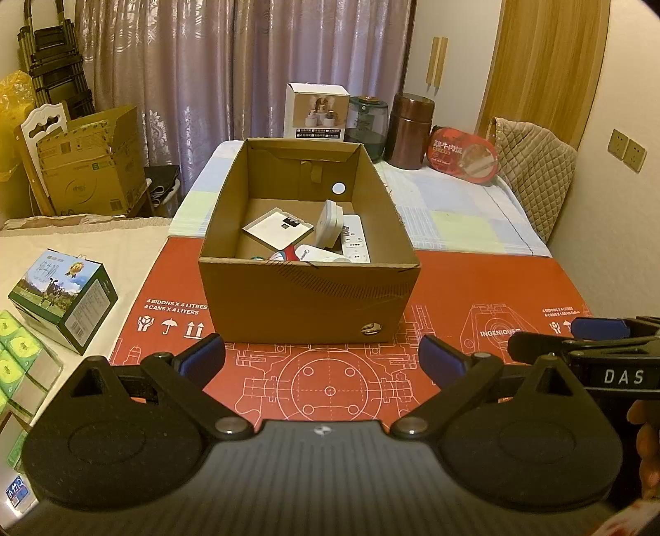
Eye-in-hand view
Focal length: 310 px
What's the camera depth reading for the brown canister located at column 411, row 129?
Estimated at 70.8 centimeters.

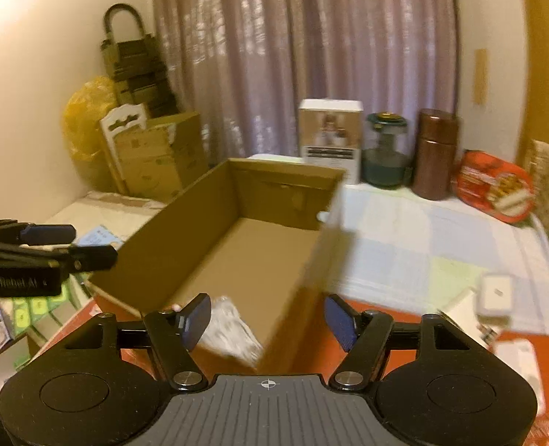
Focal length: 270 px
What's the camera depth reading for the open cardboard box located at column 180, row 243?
Estimated at 39.9 centimeters.

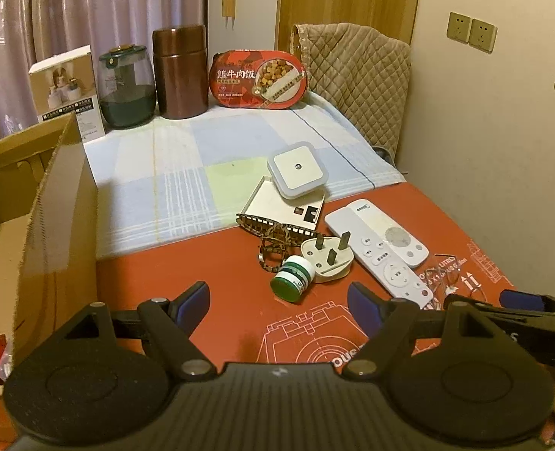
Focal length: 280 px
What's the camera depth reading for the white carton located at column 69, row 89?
Estimated at 37.0 centimeters.

